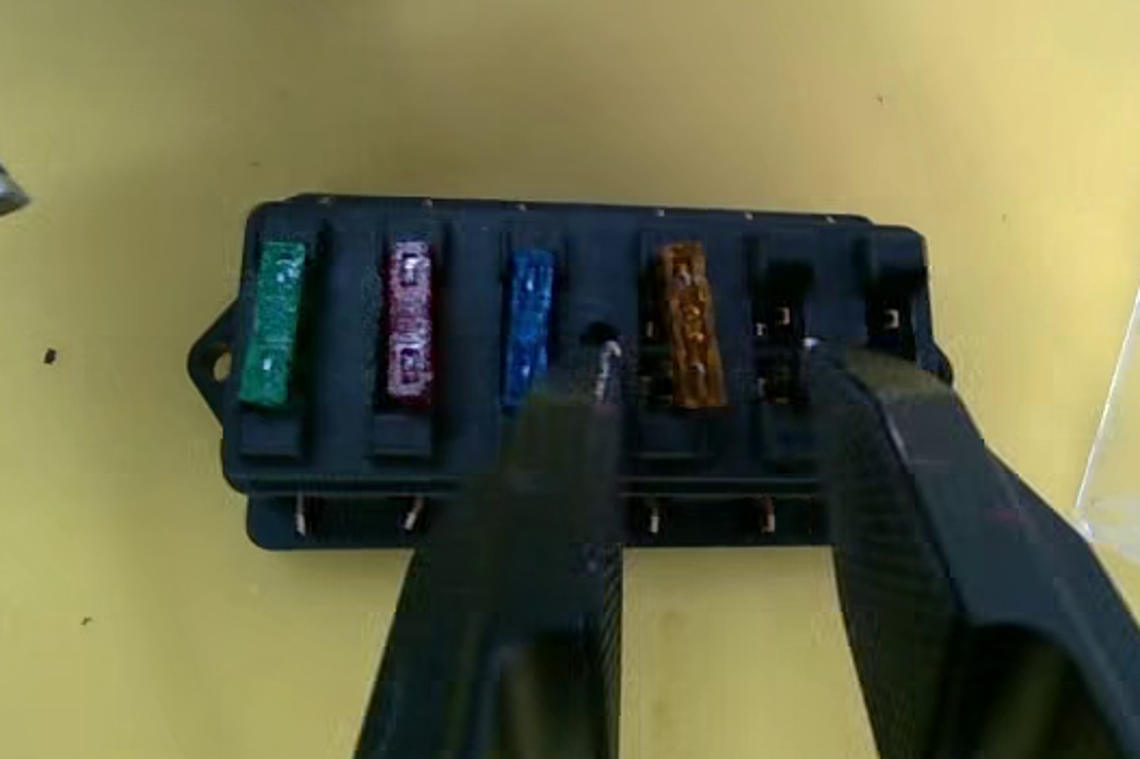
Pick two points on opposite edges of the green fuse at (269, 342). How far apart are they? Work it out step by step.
True span ≈ 2.0 cm
Edge pixels: (259, 404), (286, 242)
Span in the image = √((286 − 259)² + (404 − 242)²) = 164 px
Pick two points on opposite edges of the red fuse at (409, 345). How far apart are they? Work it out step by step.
True span ≈ 2.1 cm
Edge pixels: (409, 241), (409, 405)
Span in the image = 405 − 241 = 164 px
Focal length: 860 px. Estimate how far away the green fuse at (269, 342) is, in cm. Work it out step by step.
Depth = focal length × true span ÷ span in the image = 860 × 2.0 ÷ 164 = 10.5 cm
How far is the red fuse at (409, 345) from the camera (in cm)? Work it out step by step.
Depth = focal length × true span ÷ span in the image = 860 × 2.1 ÷ 164 = 11.0 cm
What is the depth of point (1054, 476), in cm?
14.0
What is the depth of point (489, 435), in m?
0.110
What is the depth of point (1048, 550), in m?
0.062
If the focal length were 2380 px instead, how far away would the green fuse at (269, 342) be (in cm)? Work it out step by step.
Depth = focal length × true span ÷ span in the image = 2380 × 2.0 ÷ 164 = 29.0 cm
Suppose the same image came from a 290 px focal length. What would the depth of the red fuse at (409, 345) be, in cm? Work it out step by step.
Depth = focal length × true span ÷ span in the image = 290 × 2.1 ÷ 164 = 3.7 cm
